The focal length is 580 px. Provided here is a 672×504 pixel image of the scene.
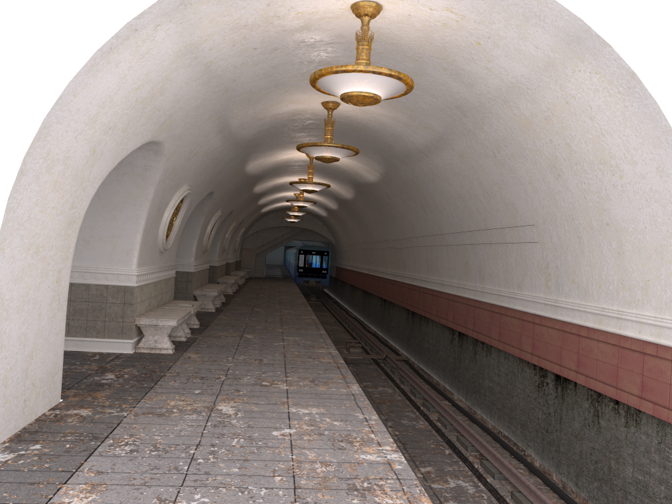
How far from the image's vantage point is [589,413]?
6678 millimetres

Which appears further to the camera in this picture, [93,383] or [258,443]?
[93,383]

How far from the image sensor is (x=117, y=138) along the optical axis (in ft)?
18.8

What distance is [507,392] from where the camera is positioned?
9.00m

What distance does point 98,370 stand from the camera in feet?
23.6

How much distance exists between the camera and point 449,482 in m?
7.30

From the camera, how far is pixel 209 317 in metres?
13.4

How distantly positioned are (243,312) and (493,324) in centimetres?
741

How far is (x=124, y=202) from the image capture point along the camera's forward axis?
8277 mm

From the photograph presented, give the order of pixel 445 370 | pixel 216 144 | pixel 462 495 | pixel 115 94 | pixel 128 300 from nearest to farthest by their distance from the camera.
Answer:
pixel 115 94 < pixel 462 495 < pixel 128 300 < pixel 216 144 < pixel 445 370

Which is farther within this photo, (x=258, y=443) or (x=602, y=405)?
(x=602, y=405)

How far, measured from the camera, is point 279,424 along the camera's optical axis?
5.40m

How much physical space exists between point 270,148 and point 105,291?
5.34 meters

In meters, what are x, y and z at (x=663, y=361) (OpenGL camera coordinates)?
(3.00, -1.00, -5.33)

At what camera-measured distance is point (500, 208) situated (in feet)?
28.5

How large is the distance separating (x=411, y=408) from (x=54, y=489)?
7890 mm

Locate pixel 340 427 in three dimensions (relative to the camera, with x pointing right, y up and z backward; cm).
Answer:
(5, -164, -544)

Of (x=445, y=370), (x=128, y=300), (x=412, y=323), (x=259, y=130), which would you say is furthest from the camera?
(x=412, y=323)

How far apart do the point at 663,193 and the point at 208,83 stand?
4.78 metres

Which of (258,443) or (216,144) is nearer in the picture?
(258,443)

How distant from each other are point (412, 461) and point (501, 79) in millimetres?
5061

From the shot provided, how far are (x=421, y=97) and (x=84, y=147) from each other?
4.51m

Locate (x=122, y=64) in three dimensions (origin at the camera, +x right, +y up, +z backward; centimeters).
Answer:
(-173, 151, -470)
